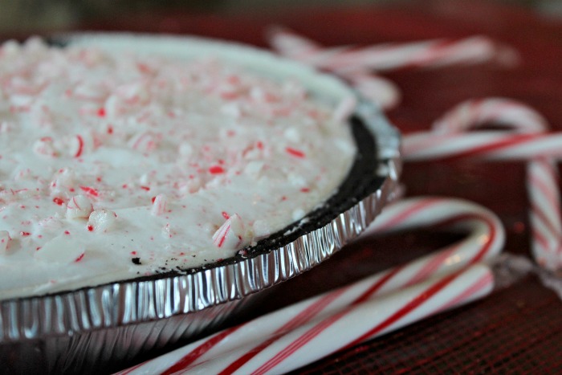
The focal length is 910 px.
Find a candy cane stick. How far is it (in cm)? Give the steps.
Location: (389, 54)
Endpoints: (271, 44), (515, 54)
Size in the image = sqrt((515 - 271)^2 + (54 - 44)^2) = 244 px
Real size ≈ 10.0 cm
Distance = focal length * real size / size in the image = 910 * 10.0 / 244 = 37.3 cm
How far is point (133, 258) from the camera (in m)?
0.218
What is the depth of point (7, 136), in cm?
24.1
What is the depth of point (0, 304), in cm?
20.6
